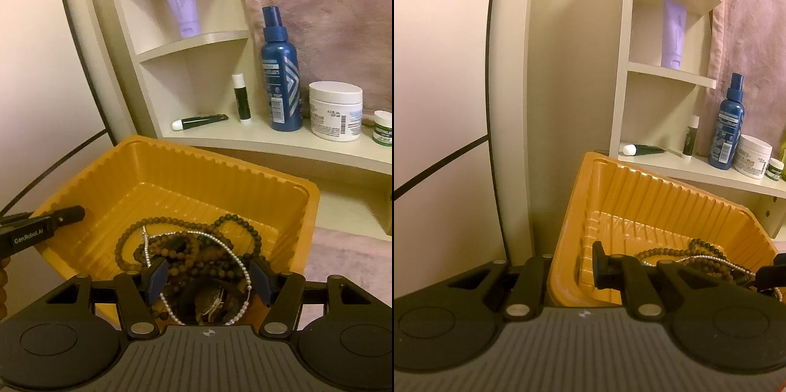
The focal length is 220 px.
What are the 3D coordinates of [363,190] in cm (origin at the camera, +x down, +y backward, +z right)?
(-1.1, -27.1, 24.8)

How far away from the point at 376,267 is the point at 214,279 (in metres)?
0.177

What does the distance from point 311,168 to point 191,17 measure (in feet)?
0.905

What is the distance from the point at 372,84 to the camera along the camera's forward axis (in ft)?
0.589

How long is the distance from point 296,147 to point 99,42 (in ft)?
1.335

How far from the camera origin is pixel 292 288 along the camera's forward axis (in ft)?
0.249

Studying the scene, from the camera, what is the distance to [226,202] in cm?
28.4

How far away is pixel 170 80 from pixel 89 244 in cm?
25.9

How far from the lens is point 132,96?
0.442 m

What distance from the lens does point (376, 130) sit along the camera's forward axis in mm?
185

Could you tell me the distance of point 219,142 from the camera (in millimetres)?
282

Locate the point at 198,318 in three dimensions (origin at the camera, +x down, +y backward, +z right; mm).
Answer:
(102, -171, 2)

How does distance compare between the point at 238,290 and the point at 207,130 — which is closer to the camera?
the point at 238,290

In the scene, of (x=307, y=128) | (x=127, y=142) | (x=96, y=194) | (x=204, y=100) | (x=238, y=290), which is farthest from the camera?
(x=204, y=100)

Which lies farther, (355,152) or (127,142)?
(127,142)

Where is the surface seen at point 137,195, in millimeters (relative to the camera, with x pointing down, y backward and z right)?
(-1, -323, -85)

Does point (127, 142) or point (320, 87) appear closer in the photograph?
point (320, 87)

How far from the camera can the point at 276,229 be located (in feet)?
0.849

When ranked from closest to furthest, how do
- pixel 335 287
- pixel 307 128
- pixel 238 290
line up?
pixel 335 287
pixel 238 290
pixel 307 128

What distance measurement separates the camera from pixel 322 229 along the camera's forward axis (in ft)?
0.790

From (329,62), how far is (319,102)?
0.065 metres

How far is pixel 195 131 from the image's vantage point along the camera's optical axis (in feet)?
1.035

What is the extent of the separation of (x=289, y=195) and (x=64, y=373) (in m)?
0.244
